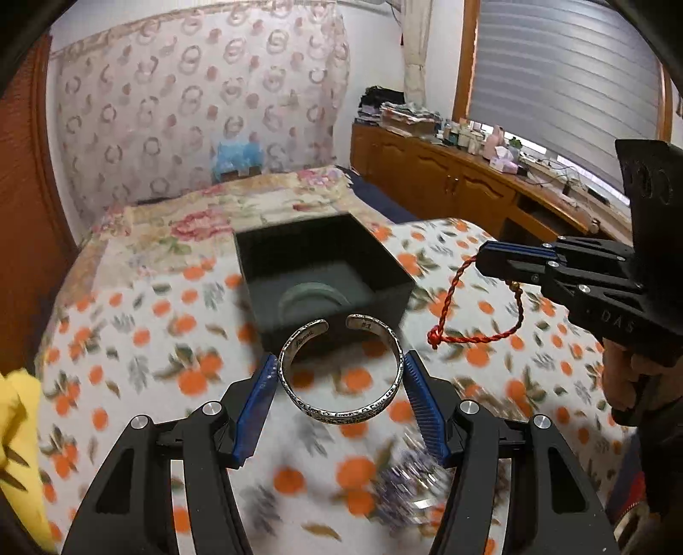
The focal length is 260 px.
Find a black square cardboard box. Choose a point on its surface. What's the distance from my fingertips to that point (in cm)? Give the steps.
Where the fingertips would meet: pixel (341, 359), depth: about 13.1 cm
Black square cardboard box: pixel (331, 253), depth: about 29.7 cm
Forward = object depth - fingertip depth = 29.7 - 13.1 = 16.6 cm
Right of the fingertips: about -1.2 cm
Down from the fingertips: about -7.7 cm
Total distance = sqrt(forward^2 + right^2 + down^2) = sqrt(16.6^2 + (-1.2)^2 + (-7.7)^2) = 18.3 cm
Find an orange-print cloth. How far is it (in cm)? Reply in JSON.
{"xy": [157, 347], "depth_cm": 19.5}
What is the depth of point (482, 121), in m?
1.384
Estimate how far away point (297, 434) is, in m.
0.163
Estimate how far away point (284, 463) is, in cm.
14.5
